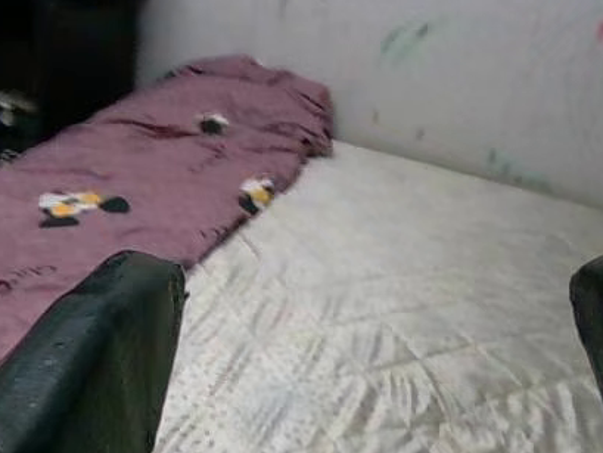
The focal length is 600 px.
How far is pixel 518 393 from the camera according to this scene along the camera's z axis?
0.715m

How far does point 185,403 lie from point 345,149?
0.889 m

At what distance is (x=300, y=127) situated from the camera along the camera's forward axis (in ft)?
4.283

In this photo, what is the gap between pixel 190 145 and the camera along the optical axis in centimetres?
118.8

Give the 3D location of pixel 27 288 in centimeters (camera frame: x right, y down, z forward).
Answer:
(-32.5, 7.4, 73.6)

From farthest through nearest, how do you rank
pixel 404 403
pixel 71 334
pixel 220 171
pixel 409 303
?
pixel 220 171 → pixel 409 303 → pixel 404 403 → pixel 71 334

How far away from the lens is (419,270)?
94.9cm

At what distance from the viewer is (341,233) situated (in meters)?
1.019

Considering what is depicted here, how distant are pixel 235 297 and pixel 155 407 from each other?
720 mm

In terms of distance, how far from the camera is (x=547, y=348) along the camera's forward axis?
2.649ft

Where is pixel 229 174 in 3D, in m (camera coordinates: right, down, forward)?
(-0.130, -0.094, 1.112)

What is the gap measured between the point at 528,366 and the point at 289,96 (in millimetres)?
835

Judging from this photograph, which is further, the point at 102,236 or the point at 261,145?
the point at 261,145

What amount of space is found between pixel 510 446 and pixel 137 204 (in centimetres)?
64.6

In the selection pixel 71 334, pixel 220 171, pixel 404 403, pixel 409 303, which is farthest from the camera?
pixel 220 171

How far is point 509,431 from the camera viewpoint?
2.151 feet

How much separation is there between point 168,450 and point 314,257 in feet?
1.406

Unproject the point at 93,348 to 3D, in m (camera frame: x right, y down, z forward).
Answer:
(-0.023, 0.014, 0.070)

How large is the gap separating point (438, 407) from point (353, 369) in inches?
4.23

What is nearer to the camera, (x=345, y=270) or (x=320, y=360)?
(x=320, y=360)

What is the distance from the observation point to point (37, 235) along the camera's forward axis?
85.7cm

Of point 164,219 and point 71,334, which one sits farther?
point 164,219

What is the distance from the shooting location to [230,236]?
95.6cm
